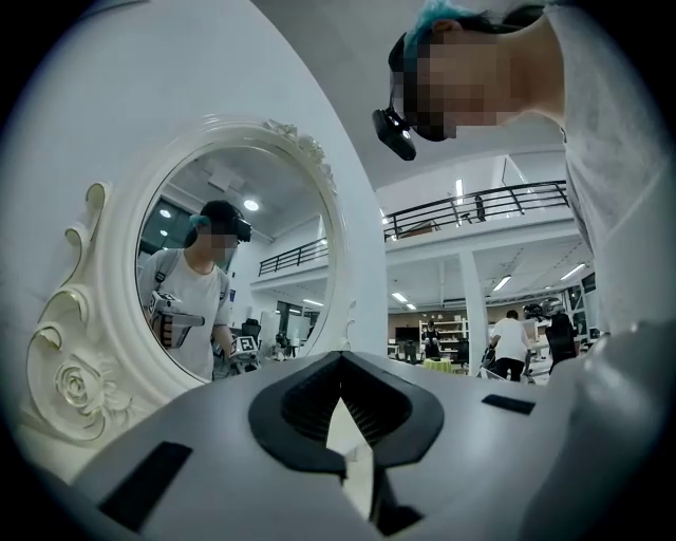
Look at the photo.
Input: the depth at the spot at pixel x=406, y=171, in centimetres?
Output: about 375.5 cm
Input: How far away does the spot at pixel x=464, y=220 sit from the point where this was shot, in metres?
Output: about 2.742 m
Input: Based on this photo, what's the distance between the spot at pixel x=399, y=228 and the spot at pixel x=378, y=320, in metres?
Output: about 3.104 m
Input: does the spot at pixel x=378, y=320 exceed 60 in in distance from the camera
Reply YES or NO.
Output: NO
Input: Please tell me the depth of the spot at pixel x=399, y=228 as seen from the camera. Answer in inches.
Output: about 132.7 in
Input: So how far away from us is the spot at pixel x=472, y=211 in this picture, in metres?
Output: about 2.675 m
